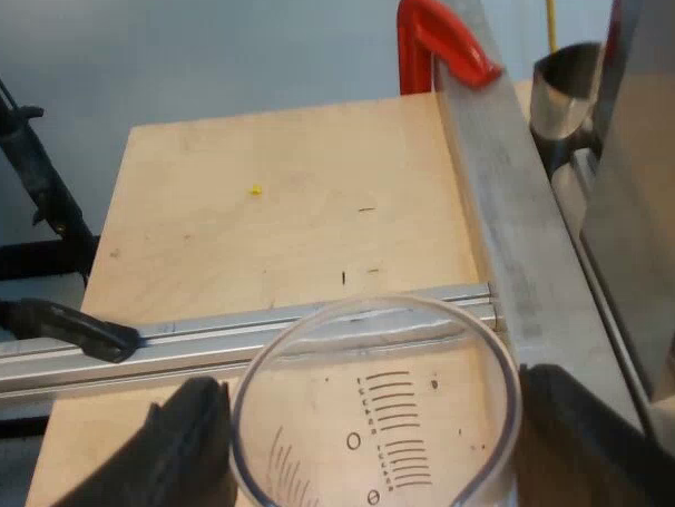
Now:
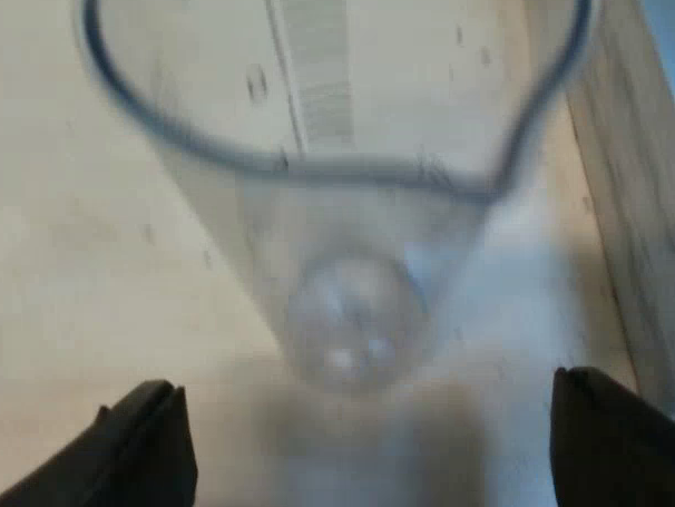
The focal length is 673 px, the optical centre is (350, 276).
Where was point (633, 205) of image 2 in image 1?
out of view
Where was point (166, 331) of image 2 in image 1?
out of view
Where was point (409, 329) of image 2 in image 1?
out of view
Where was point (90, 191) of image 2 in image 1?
out of view
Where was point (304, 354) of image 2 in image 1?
out of view
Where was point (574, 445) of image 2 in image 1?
on the gripper
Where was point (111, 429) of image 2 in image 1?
on the gripper
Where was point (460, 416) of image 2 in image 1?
out of view
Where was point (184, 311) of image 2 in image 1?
out of view
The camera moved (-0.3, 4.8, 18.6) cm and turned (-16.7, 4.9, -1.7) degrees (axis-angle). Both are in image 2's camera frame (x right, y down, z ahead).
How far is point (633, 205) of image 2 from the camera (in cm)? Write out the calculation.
Match in image 1: out of view, so can't triangulate
Estimated depth ≈ 16.0 cm
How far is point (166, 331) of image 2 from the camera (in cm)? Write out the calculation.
Match in image 1: out of view, so can't triangulate
Estimated depth ≈ 17.6 cm
